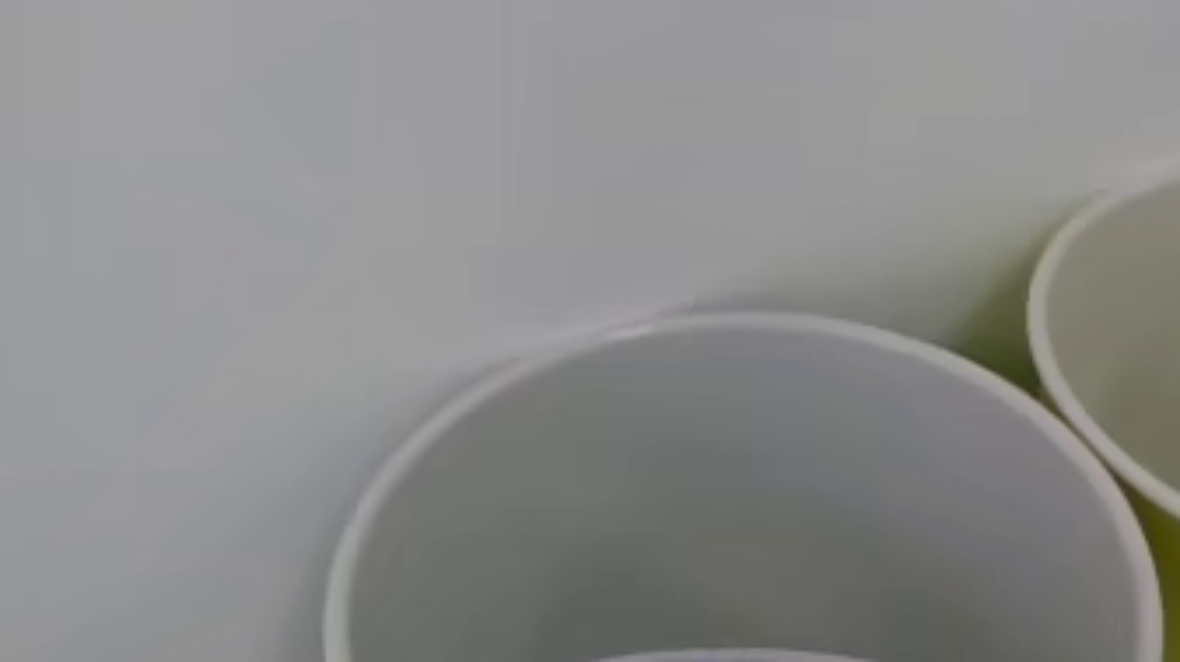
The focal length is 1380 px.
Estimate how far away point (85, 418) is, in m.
0.353
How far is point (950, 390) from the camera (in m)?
0.408
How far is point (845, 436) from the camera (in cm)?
42.8
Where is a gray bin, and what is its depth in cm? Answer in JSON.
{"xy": [754, 520], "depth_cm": 45.2}
